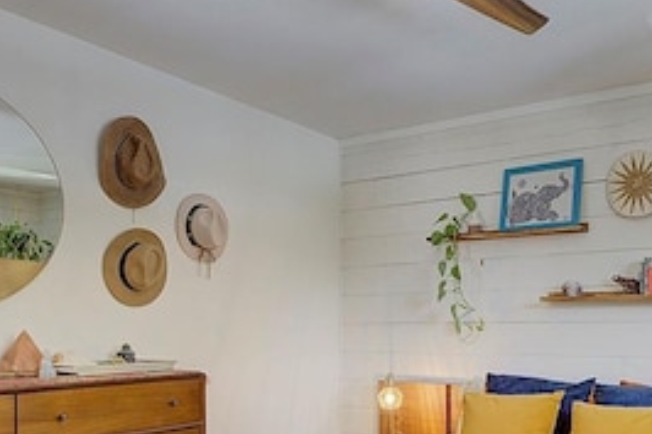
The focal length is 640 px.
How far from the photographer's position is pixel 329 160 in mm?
4625

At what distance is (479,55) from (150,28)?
1.49 m

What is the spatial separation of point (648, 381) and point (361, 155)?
95.6 inches

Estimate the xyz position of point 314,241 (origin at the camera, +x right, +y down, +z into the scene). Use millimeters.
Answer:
(-44, 187, 4407)

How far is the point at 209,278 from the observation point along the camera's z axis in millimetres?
3740

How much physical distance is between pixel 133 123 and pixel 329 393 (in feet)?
6.77

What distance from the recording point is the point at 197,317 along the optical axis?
3654 mm

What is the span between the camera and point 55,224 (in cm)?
317

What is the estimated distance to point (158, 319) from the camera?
11.4 feet

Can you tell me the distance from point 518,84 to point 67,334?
256 centimetres

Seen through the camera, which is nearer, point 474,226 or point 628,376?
point 628,376

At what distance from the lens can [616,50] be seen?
301 cm

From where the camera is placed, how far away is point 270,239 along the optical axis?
411 cm

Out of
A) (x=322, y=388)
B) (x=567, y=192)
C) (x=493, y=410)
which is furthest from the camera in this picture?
(x=322, y=388)

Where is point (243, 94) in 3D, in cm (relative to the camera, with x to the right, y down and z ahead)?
(-42, -65, 394)

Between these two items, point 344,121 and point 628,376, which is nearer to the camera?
point 628,376

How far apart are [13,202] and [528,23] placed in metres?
2.24

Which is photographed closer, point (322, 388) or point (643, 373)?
point (643, 373)

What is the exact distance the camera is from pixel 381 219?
4.42m

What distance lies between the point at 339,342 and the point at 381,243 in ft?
2.47

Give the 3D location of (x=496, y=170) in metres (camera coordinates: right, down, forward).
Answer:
(1.06, -0.27, 3.92)

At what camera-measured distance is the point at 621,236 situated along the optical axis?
3.33 metres

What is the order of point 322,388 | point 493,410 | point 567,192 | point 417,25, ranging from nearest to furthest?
1. point 493,410
2. point 417,25
3. point 567,192
4. point 322,388
